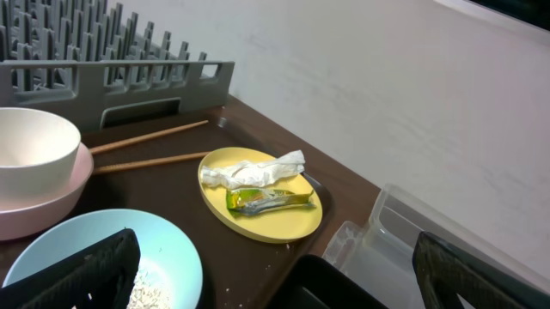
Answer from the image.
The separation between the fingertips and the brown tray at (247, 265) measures 222 millimetres.
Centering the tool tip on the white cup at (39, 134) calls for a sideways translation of 231 millimetres to the left.
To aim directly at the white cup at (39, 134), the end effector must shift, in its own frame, down.
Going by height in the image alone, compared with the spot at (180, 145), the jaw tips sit lower.
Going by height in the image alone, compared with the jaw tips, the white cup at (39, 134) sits higher.
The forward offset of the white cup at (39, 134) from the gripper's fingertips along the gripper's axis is 182 millimetres.
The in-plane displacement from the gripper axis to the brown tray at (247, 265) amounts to 28 millimetres to the left and 162 millimetres down.
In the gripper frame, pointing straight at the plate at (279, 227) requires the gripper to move down.
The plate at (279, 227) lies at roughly 362 millimetres from the camera.
